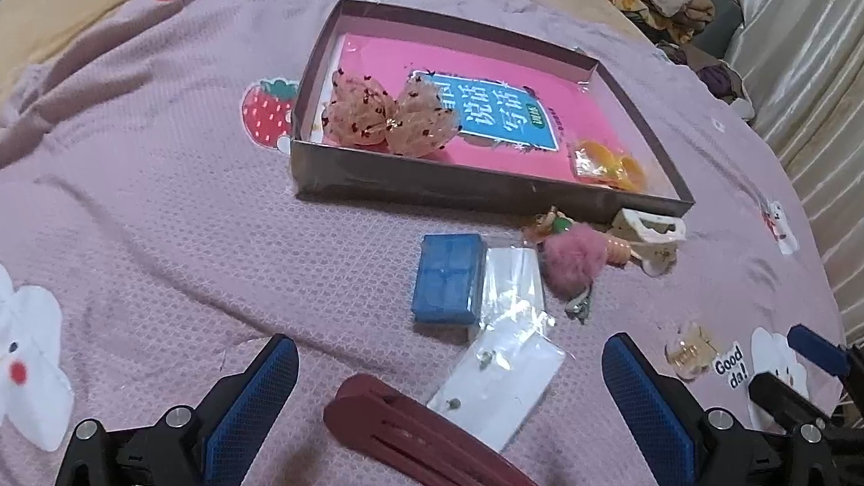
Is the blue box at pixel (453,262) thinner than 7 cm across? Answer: yes
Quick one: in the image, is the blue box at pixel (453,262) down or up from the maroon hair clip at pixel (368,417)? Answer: up
